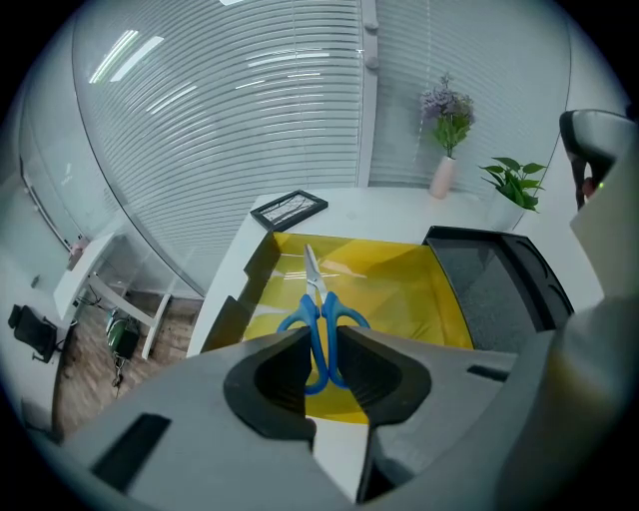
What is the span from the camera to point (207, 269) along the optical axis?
30.81 inches

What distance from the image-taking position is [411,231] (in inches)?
11.34

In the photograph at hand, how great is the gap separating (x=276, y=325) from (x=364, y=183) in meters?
0.446

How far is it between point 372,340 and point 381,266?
153 millimetres

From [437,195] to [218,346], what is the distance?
60.0cm

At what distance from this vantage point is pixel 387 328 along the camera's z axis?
6.27 inches

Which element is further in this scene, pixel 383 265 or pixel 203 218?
pixel 203 218

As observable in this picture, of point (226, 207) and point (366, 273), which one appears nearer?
point (366, 273)

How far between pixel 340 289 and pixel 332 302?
0.081m

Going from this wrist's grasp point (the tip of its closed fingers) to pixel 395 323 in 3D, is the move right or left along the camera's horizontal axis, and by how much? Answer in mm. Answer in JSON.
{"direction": "right", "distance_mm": 83}

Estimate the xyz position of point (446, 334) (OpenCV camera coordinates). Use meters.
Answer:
(0.151, 0.096, 0.136)

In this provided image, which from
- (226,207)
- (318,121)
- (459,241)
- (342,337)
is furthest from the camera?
(226,207)

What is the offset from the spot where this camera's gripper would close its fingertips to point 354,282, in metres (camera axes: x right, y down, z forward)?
(0.040, -0.013, 0.097)

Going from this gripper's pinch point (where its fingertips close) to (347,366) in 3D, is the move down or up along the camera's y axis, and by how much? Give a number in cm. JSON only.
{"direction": "down", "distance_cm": 3.0}

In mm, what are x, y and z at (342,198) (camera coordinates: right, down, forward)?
(61, -154, 394)

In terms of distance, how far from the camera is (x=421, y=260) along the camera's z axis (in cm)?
19.9

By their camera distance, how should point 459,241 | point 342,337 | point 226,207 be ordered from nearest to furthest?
point 342,337 < point 459,241 < point 226,207

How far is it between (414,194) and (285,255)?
425mm

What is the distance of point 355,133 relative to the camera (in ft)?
1.109

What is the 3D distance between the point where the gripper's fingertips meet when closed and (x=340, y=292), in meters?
0.090

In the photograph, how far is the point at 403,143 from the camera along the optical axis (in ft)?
1.140

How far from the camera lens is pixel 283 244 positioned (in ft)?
0.778

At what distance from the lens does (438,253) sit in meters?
0.158

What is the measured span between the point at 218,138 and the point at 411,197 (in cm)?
59.2

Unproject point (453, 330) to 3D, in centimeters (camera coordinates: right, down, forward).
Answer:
(14.8, 8.5, 12.4)

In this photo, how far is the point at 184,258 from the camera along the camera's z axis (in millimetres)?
713

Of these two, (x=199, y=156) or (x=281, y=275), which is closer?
(x=281, y=275)
